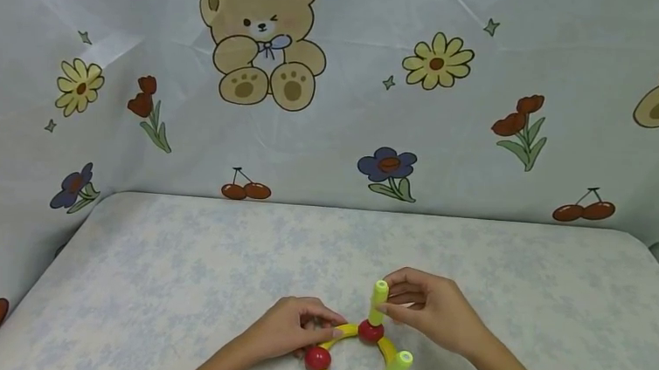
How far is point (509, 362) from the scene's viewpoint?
425mm

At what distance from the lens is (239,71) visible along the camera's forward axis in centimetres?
62.3

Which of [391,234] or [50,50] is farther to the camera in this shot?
[391,234]

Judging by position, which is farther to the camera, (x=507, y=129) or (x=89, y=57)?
(x=507, y=129)

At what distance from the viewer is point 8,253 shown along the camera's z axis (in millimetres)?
551

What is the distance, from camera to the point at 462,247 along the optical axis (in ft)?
2.35

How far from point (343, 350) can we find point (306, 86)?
1.407 ft

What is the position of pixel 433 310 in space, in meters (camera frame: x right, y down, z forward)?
(0.119, 0.159, 0.468)

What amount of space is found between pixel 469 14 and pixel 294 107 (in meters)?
0.28

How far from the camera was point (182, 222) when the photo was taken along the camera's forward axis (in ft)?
2.42

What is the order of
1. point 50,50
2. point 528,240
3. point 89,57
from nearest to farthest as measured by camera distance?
point 50,50
point 89,57
point 528,240

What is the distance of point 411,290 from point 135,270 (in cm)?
43.8

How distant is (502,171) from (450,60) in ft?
0.84

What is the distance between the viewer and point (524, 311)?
0.61 metres

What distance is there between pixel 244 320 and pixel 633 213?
0.71 metres

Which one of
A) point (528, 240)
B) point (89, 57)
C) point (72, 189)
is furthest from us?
point (528, 240)

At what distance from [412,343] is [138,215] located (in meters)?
0.54

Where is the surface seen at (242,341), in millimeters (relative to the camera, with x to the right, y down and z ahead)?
(-109, 218, 499)

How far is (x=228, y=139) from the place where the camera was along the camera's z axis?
2.334 ft

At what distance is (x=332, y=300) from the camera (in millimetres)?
612

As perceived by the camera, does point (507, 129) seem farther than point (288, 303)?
Yes

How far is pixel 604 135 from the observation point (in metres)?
0.66

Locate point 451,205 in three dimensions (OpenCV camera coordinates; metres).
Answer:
(0.227, 0.043, 0.779)
